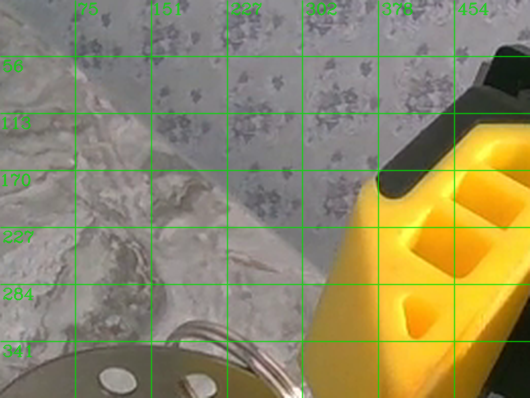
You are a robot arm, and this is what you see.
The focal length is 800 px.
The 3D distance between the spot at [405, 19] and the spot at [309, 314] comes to 26.6 cm.
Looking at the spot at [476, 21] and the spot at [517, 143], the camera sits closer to the spot at [517, 143].
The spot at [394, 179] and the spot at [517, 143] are 2.4 cm apart.
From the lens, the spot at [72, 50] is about 82.9 cm away.
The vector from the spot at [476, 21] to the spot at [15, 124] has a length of 38.0 cm.
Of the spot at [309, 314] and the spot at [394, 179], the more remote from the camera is the spot at [309, 314].
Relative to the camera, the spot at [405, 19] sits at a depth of 68.8 cm.
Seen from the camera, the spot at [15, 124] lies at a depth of 62.2 cm.
